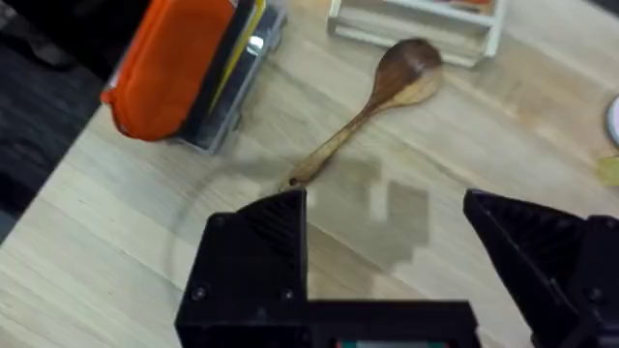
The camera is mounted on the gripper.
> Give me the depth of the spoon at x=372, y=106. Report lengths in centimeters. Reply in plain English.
Along the camera's viewing axis, the spoon at x=372, y=106 is 40.6 cm out.
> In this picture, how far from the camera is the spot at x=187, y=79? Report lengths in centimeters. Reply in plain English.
The distance from the camera to the spot at x=187, y=79 is 33.6 cm.
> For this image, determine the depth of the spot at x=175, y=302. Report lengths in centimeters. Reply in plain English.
In this image, the depth of the spot at x=175, y=302 is roughly 38.9 cm.
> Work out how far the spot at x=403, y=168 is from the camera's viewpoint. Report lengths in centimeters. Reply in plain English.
Along the camera's viewing axis, the spot at x=403, y=168 is 40.7 cm out.
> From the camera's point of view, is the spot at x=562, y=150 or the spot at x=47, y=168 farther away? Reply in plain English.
Seen from the camera, of the spot at x=47, y=168 and the spot at x=562, y=150 the further one is the spot at x=47, y=168.
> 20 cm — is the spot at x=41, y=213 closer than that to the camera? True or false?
False.
